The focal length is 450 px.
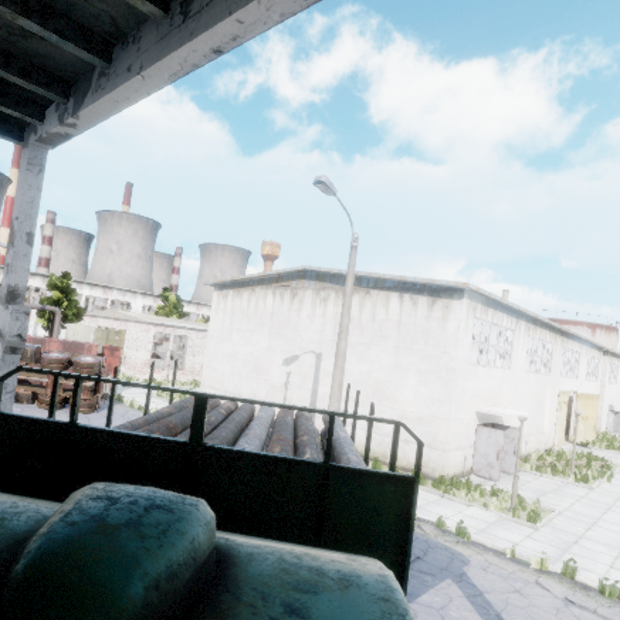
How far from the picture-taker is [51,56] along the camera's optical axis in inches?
225

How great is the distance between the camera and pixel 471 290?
1958cm

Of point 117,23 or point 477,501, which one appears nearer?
point 117,23

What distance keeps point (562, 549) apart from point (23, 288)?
15464 mm

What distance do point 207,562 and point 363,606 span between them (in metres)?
0.72

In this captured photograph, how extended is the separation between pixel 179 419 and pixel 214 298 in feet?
79.2

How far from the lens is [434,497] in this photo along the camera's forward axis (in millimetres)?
16875

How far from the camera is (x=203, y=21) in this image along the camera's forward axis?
422 cm

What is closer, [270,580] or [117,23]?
[270,580]

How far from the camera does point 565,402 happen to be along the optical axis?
34.1 metres

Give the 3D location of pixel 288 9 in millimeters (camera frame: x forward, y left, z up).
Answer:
(3840, 194, 2498)

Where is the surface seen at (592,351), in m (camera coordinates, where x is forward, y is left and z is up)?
(40.56, -23.17, -3.52)

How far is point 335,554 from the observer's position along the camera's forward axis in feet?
8.59

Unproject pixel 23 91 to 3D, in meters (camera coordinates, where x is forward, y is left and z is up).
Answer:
(6.52, 4.36, 3.31)

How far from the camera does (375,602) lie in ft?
6.85

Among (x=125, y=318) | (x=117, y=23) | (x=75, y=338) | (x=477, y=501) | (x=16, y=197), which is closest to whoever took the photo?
(x=117, y=23)

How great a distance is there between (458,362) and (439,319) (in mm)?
1929

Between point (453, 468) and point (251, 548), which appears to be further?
point (453, 468)

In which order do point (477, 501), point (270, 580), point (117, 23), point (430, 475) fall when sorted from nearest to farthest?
point (270, 580), point (117, 23), point (477, 501), point (430, 475)

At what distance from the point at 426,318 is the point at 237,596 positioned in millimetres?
19153

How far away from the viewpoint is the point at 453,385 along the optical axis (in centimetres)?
1920

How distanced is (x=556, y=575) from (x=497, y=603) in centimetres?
276

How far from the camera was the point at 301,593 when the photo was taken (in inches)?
80.4
